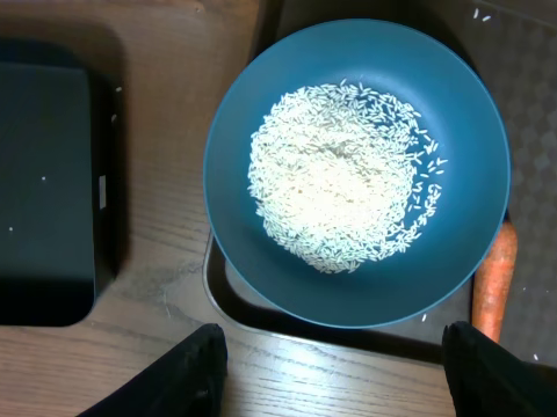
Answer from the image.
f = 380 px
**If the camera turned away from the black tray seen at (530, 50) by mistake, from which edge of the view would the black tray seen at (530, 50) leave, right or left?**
Right.

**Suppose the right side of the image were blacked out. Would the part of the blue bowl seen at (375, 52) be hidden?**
Yes.

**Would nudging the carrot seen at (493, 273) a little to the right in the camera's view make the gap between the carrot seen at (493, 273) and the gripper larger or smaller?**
Larger.

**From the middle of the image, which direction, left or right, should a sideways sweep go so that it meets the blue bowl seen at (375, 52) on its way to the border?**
Right.

